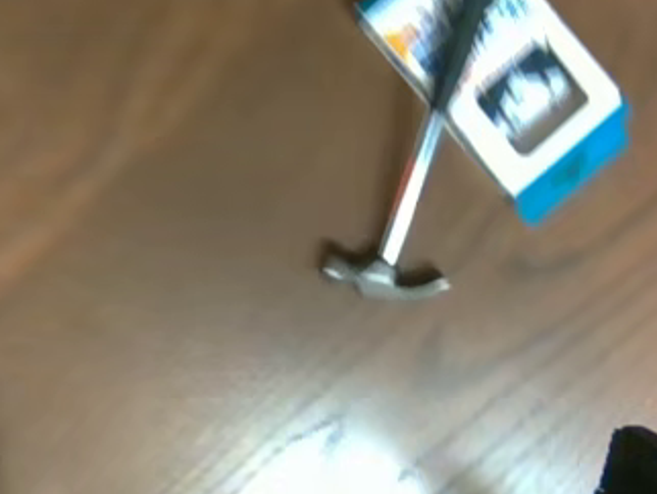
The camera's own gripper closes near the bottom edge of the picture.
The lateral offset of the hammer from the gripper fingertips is 4.7 cm to the right.
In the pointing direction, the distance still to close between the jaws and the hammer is 24.6 cm.
